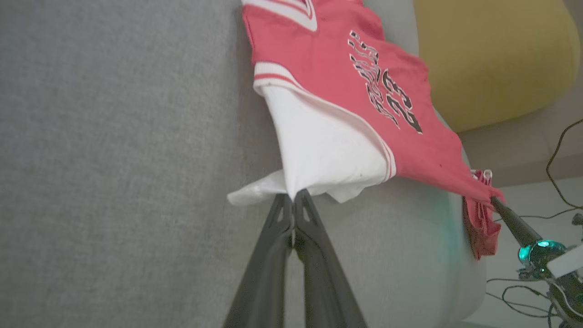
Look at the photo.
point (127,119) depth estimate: 5 in
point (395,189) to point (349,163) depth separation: 5 in
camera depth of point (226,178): 6 in
